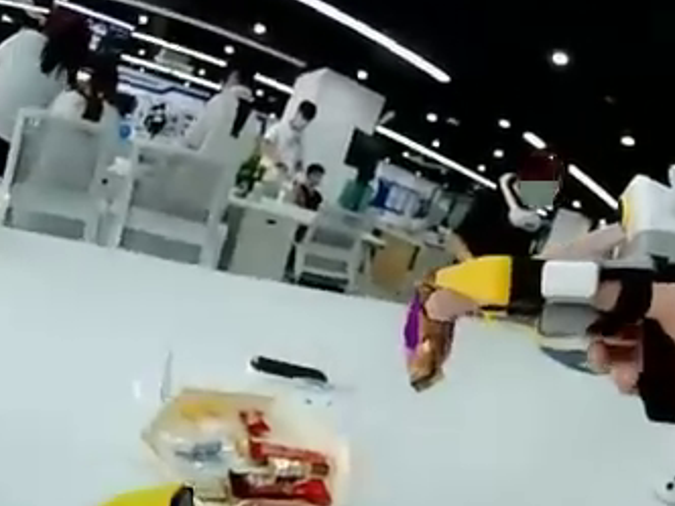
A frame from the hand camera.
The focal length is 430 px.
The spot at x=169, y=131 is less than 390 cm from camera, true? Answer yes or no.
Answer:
No.
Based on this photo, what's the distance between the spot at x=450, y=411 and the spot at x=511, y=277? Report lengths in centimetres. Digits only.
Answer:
49.9
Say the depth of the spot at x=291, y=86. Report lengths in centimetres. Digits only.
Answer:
588.3
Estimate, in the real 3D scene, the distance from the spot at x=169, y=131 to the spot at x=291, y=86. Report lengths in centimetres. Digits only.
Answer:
183.4
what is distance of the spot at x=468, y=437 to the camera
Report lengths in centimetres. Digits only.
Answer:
57.8
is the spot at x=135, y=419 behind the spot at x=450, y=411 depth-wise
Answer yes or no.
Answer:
No.
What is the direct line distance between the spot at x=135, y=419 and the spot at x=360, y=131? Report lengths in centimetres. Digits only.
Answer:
377.0
